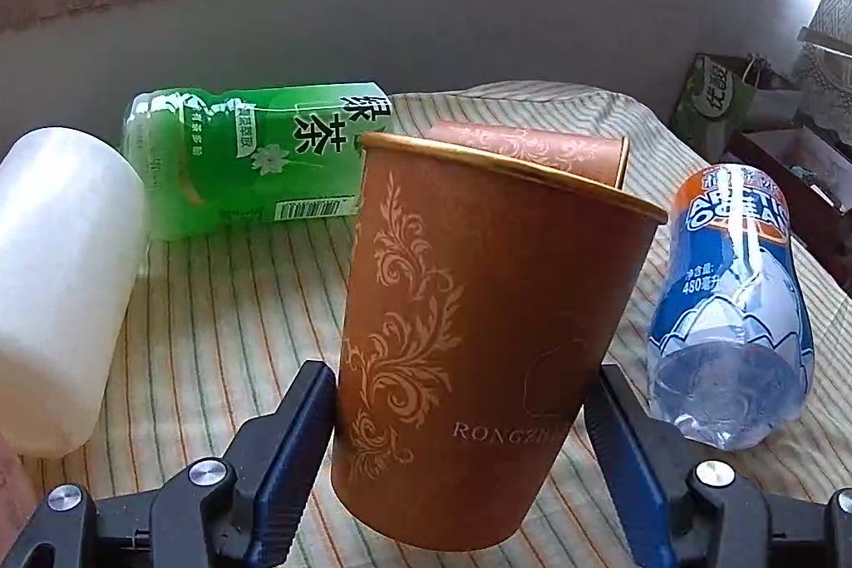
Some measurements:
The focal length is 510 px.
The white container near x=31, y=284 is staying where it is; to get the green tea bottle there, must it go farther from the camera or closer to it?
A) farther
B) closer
B
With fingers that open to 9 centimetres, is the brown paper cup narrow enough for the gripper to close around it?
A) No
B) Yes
B
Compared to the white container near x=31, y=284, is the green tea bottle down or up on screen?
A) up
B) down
A
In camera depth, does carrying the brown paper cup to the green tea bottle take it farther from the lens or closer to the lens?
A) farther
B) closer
A
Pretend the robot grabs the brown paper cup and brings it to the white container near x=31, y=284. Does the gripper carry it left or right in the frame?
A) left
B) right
A
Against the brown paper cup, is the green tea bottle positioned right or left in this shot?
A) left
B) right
A
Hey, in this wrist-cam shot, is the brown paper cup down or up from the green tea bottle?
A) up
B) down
B
